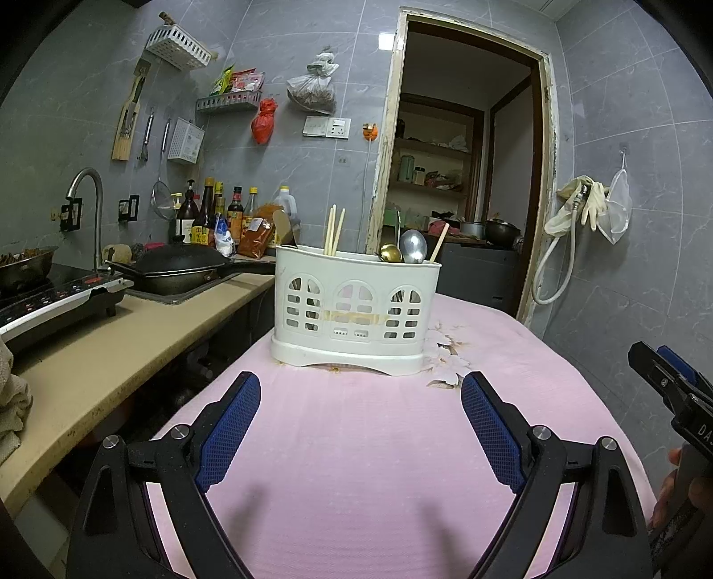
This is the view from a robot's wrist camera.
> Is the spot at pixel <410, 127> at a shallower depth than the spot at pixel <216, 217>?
no
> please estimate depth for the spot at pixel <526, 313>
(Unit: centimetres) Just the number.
104
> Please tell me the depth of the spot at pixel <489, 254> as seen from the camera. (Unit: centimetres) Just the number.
134
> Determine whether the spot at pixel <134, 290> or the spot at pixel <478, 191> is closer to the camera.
spot at pixel <134, 290>
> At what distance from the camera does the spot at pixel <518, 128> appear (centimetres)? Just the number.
132
